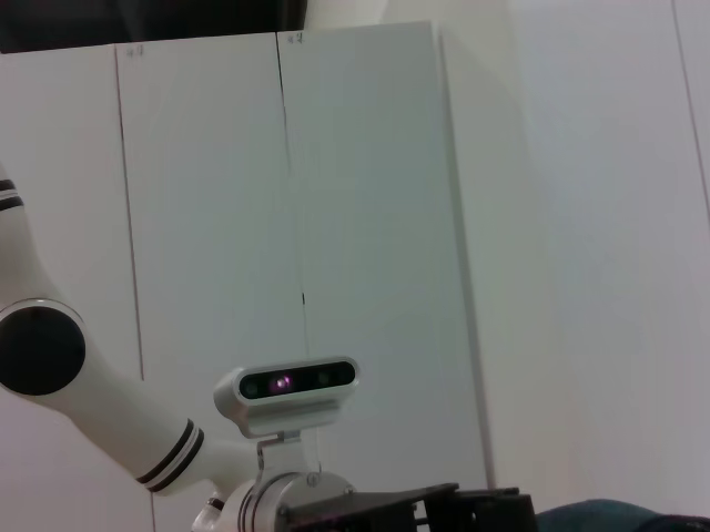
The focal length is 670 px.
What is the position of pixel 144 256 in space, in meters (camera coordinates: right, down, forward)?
(-0.465, -0.026, 1.443)

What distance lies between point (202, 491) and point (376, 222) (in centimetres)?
66.5

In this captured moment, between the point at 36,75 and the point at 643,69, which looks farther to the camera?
the point at 36,75

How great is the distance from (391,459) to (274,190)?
0.627m

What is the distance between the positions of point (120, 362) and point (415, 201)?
0.714 m

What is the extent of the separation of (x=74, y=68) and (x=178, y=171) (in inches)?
12.47

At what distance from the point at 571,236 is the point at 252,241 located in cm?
72.9

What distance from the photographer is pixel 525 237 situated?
1.117 metres

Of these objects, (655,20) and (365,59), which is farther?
(365,59)

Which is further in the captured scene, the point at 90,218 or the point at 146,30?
the point at 146,30

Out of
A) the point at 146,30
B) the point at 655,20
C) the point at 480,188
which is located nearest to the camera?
the point at 655,20

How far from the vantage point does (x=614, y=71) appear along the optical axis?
836 millimetres

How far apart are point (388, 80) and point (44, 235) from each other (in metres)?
0.815

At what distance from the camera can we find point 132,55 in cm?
149.1

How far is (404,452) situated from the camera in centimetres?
139.4

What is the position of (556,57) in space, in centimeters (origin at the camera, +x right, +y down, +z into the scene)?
(27.8, -30.4, 97.0)

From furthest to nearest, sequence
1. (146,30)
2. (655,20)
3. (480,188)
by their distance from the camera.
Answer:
(146,30) → (480,188) → (655,20)

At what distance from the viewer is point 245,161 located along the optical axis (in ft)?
4.856

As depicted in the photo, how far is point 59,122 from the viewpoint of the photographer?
1459mm

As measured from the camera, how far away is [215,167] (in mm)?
1475

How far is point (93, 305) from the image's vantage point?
142.4 cm

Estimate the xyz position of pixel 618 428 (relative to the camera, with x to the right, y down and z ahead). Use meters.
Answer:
(0.335, 0.210, 0.888)

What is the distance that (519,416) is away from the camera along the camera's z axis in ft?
3.949
